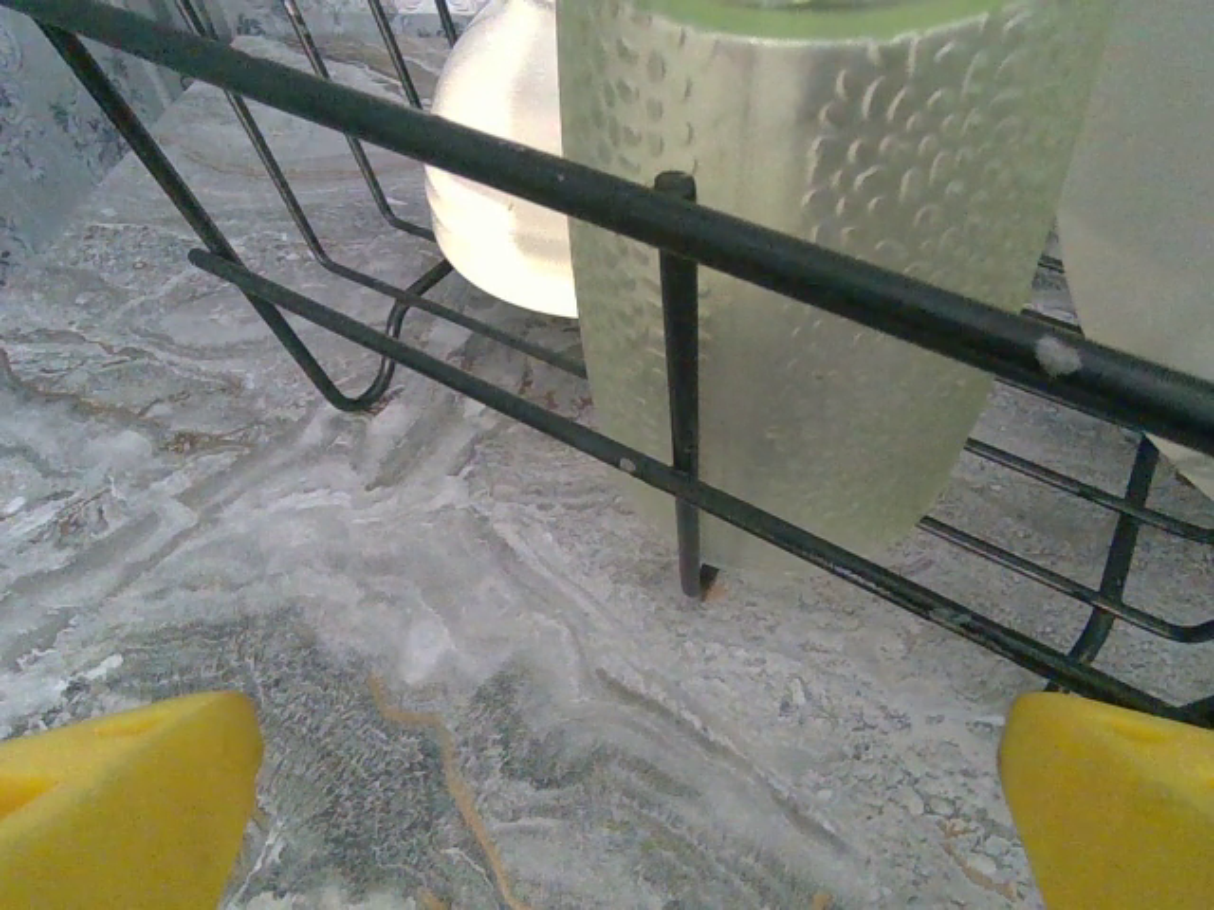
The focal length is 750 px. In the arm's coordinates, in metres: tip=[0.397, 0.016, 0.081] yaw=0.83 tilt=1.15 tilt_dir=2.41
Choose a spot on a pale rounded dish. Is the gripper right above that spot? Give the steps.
Pale rounded dish: pixel (505, 251)
Spot straight below the gripper: (631, 857)
Offset right in the image: about -0.032 m
Offset up in the image: about 0.130 m
Image right, in the arm's axes = (cos(yaw), sin(yaw)) = (cos(0.83), sin(0.83)) = (0.675, 0.738)
Image up, in the arm's axes = (-sin(yaw), cos(yaw)) = (-0.738, 0.675)
Move = offset right * image right + offset up * image up = -0.032 * (0.675, 0.738) + 0.130 * (-0.738, 0.675) = (-0.118, 0.064) m
Goal = tip + move = (0.397, 0.016) + (-0.118, 0.064) = (0.279, 0.080) m
Distance to move = sqrt((-0.118)^2 + 0.064^2) = 0.134 m
Lined up (within 0.02 m)? 0.134 >= 0.02, so no
